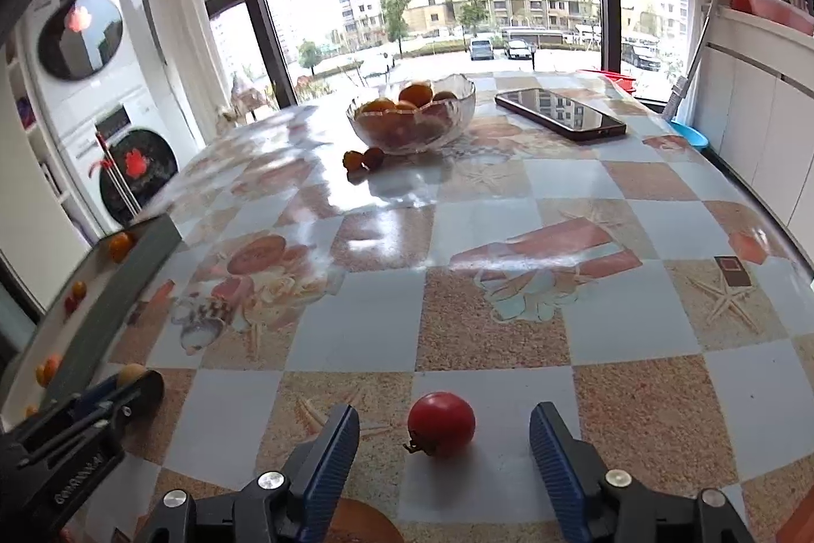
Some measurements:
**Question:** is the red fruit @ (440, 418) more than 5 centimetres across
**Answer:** no

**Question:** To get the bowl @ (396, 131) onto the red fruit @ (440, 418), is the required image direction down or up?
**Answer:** down

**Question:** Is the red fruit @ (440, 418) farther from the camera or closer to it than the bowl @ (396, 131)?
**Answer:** closer

